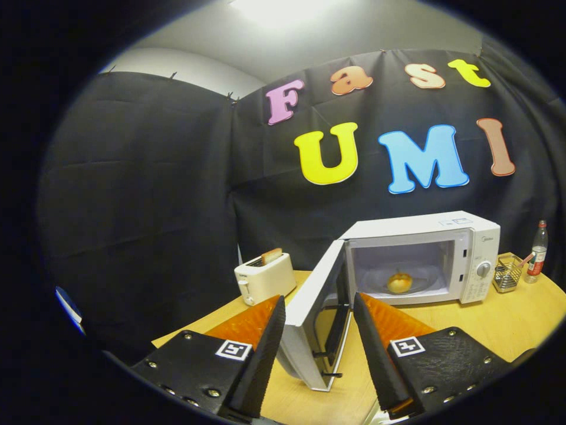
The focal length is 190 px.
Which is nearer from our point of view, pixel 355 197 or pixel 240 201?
pixel 355 197

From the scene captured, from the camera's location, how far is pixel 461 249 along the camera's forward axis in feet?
0.92

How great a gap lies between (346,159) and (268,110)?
0.61 meters

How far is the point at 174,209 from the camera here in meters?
0.81

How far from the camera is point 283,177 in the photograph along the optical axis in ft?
3.11

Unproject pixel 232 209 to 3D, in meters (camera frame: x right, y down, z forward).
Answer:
(-0.292, -0.019, 1.075)

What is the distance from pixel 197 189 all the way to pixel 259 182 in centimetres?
33.1

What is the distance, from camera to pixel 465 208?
0.51 meters

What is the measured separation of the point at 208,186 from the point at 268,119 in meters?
0.54

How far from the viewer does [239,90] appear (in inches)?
68.09

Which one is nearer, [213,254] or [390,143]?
[390,143]

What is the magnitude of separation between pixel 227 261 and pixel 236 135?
840mm

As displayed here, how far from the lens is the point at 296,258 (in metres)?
0.94

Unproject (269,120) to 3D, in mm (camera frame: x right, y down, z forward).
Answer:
(-103, -607, 999)

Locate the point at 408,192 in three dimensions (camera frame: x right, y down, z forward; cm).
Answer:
(50.0, -9.9, 65.9)

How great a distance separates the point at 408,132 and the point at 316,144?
0.43 m

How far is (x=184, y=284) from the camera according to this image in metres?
0.78

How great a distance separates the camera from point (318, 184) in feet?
2.83

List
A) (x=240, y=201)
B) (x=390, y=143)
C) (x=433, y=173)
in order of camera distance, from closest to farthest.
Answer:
(x=433, y=173) < (x=390, y=143) < (x=240, y=201)

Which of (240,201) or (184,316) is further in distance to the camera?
(240,201)

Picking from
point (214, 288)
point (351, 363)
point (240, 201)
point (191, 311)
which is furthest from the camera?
point (240, 201)

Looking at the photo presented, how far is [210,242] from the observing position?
36.88 inches

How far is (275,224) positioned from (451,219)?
784mm
